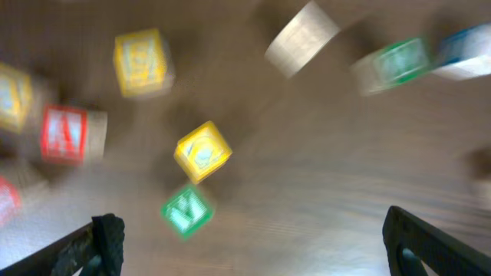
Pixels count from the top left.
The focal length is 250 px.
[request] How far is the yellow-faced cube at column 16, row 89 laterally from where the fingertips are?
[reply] 16.1 cm left
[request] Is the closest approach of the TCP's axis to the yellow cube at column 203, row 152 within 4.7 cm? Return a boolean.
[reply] True
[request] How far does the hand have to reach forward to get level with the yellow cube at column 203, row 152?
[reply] Approximately 9.2 cm
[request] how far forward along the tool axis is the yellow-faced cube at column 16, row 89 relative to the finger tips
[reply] Approximately 10.0 cm
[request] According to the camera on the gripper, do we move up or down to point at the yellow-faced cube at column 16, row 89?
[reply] Up
